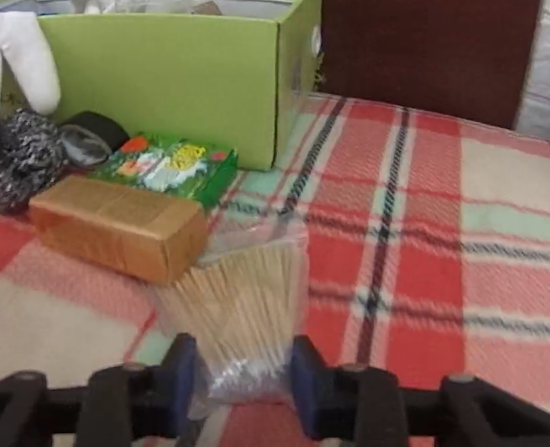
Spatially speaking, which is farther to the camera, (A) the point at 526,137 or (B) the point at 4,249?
(A) the point at 526,137

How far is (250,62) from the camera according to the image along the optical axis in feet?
0.774

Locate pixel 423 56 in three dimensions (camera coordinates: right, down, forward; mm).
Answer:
(120, -133, 362)

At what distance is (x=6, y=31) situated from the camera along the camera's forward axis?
238 millimetres

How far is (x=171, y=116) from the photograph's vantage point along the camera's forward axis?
263 mm

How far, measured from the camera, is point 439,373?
0.561ft

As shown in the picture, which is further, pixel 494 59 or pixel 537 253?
pixel 494 59

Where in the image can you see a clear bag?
(239, 307)

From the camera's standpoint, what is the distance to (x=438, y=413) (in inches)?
3.42

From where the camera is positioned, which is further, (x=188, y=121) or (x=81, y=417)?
(x=188, y=121)

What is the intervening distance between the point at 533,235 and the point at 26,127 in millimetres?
278

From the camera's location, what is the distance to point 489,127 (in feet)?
1.149

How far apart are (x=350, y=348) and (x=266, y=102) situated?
133 millimetres

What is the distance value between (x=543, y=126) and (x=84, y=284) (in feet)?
1.253

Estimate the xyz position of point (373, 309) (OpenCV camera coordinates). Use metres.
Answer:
(0.041, 0.035, 0.197)

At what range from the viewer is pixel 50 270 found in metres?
0.202

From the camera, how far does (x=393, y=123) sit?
0.333 meters

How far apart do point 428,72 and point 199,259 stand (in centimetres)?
26.5
